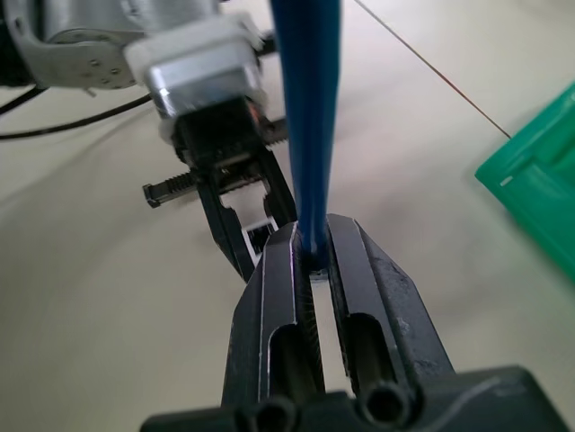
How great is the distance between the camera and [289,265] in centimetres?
7.6

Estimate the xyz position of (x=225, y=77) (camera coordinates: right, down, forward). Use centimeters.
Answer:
(-2.2, -5.4, 13.9)

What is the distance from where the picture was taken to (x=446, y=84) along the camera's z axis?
0.934 feet

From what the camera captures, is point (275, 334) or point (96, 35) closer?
point (275, 334)

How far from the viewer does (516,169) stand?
0.735 ft

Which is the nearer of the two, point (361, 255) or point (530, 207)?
point (361, 255)

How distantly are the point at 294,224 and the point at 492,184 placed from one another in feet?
0.62

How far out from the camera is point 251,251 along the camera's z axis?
0.574 ft

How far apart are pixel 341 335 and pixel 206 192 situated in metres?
0.12

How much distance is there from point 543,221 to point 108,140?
11.55 inches

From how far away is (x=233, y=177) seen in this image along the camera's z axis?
7.01 inches

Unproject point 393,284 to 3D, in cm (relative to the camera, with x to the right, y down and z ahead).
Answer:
(2.1, 1.3, 6.8)

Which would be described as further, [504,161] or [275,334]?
[504,161]

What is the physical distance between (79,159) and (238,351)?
0.812 ft

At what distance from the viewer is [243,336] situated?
0.06 metres

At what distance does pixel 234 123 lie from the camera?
0.15 metres

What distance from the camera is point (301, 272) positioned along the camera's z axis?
7.7 cm
